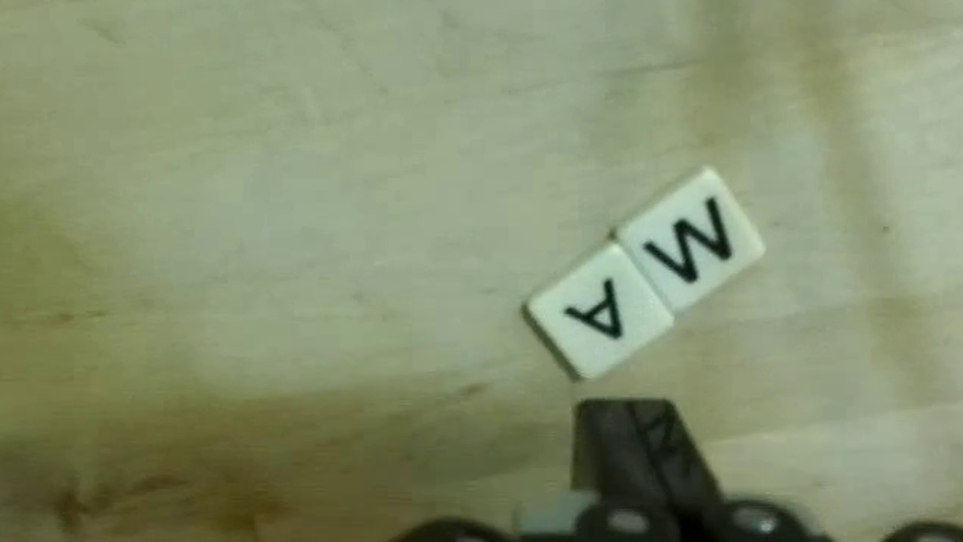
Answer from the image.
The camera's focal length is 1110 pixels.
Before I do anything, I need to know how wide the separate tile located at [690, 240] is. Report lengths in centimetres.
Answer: Approximately 1.9cm.
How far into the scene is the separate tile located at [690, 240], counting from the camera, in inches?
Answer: 7.3in.
